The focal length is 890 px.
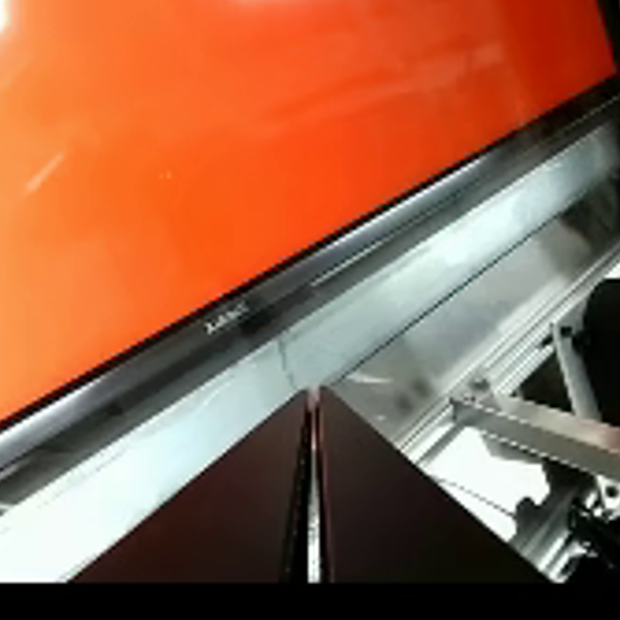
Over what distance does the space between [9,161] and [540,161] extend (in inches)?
16.28

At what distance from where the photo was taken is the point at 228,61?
444 millimetres

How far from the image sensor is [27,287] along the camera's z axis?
36.5 cm

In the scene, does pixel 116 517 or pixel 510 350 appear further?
pixel 510 350

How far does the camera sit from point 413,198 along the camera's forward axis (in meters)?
0.55

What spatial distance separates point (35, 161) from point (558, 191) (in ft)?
1.37

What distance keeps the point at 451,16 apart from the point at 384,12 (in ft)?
0.23

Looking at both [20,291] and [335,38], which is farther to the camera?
[335,38]

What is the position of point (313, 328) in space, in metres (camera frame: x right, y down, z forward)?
(0.002, 0.010, 0.471)

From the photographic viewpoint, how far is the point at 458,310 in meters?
0.56

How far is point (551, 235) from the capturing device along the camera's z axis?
65.0 centimetres

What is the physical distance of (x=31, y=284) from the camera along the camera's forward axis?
366 mm

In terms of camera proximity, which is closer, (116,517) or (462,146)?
(116,517)

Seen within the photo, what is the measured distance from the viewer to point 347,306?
490 mm

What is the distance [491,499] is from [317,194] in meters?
0.23

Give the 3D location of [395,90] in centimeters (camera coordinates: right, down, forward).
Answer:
(5.2, -13.4, 54.2)

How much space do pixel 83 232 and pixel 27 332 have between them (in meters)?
0.05

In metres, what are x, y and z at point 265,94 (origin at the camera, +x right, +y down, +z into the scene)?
(-0.023, -0.113, 0.463)

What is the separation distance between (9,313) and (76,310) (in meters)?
0.03

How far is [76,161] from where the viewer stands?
1.260ft

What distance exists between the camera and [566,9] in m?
0.69
